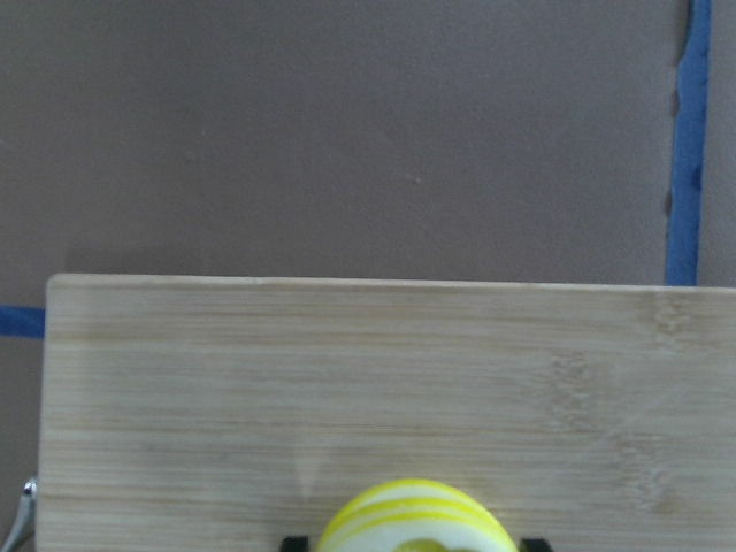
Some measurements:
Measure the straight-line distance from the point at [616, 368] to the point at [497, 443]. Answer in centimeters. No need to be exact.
4 cm
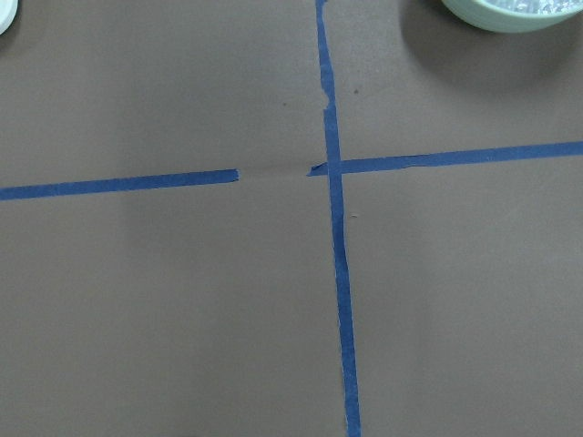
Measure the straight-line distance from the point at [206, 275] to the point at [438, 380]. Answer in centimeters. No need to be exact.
18 cm
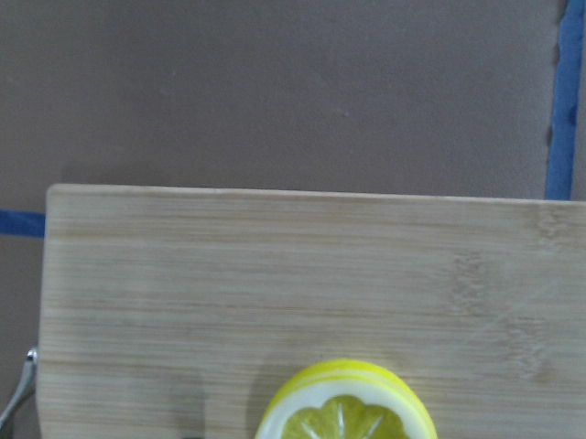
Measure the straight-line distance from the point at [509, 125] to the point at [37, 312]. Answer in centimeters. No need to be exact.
21 cm
